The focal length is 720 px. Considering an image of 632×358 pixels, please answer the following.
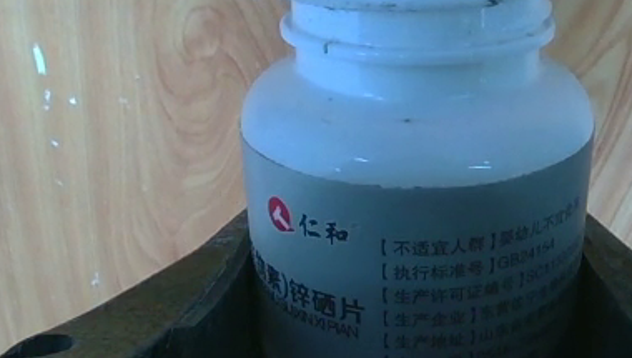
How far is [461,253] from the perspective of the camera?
0.283 ft

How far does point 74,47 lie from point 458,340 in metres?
0.140

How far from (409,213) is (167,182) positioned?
13.7cm

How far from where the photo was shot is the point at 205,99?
0.621 ft

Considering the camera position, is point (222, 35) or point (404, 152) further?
point (222, 35)

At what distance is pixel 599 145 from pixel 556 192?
0.079 metres

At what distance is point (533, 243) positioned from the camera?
8.9 cm

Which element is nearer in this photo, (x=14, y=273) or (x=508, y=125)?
(x=508, y=125)

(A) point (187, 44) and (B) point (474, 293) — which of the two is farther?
(A) point (187, 44)

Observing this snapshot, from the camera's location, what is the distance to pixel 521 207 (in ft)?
0.280

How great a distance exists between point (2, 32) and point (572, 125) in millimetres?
161

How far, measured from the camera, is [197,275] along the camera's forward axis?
0.102 metres

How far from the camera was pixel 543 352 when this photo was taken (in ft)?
0.323

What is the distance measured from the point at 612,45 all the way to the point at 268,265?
0.090 meters

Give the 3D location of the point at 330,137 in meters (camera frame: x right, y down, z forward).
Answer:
(0.002, -0.005, 0.086)

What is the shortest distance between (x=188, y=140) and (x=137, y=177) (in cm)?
2.4

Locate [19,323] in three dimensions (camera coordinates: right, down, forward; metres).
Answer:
(-0.103, 0.050, 0.278)

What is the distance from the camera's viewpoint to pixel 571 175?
0.291 ft

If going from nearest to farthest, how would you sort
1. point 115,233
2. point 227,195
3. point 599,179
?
point 599,179, point 227,195, point 115,233

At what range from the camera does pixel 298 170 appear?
0.088 m

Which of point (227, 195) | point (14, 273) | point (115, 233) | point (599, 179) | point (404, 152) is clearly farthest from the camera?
point (14, 273)

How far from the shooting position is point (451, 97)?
0.085 m

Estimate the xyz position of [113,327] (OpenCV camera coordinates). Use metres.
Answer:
(-0.022, 0.016, 0.085)
